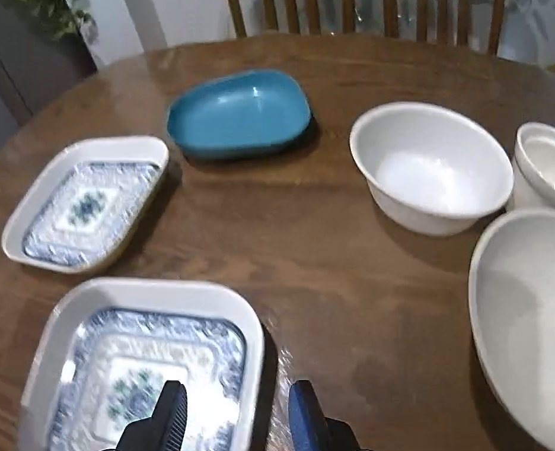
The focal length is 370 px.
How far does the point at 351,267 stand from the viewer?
23.2 centimetres

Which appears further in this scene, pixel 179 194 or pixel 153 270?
pixel 179 194

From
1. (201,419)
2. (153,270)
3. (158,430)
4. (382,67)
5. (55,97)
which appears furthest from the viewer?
(55,97)

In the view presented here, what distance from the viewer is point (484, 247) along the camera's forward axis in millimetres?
165

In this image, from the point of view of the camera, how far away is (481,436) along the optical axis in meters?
0.153

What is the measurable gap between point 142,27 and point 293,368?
1.347 m

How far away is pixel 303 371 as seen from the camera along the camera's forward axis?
0.190 metres

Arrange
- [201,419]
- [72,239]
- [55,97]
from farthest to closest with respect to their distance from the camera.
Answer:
[55,97], [72,239], [201,419]

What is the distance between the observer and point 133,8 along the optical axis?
106.7cm

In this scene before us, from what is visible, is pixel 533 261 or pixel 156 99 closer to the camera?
pixel 533 261

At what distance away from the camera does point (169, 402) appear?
0.300 feet

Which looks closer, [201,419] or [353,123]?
[201,419]

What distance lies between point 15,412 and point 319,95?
39.4 cm

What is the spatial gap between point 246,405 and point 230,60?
1.408 feet

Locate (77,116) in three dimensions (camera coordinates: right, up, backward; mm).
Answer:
(-264, 162, -431)

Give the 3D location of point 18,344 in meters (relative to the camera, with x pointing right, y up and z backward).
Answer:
(-0.197, -0.083, -0.216)

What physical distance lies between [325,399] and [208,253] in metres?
0.127

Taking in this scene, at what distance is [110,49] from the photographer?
117.0cm

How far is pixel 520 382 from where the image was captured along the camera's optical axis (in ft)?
0.536

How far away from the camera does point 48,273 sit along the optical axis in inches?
10.14

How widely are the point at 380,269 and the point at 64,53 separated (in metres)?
1.375

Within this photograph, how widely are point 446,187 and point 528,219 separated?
3.54 inches

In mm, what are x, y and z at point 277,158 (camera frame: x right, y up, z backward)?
(0, 57, -307)
